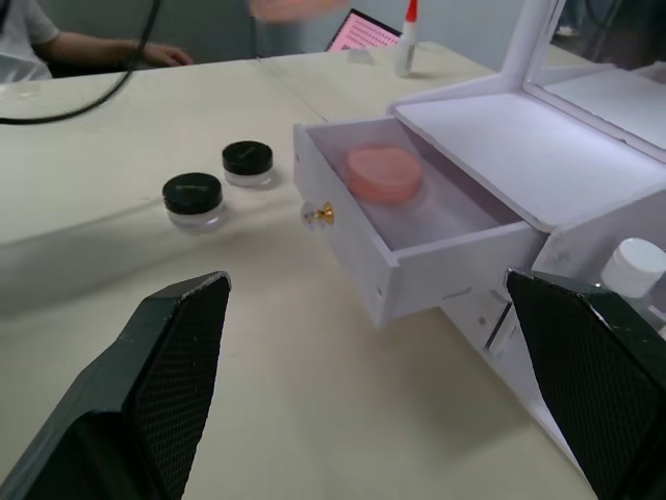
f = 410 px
**Question:** Which one is closer up, the surface at (631, 449) or the surface at (501, 257)? Return JSON.
**Answer:** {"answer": "surface at (631, 449)"}

**Question:** Which one is closer up, the surface at (540, 332) or the surface at (326, 219)? Return JSON.
**Answer:** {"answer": "surface at (540, 332)"}

**Question:** Which one is closer up, the surface at (379, 323) or the surface at (640, 363)? Return JSON.
**Answer:** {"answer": "surface at (640, 363)"}

**Question:** From where this photo was taken, how far away is the surface at (401, 449)? Measure in centimeters. Return JSON.
**Answer:** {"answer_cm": 23.5}

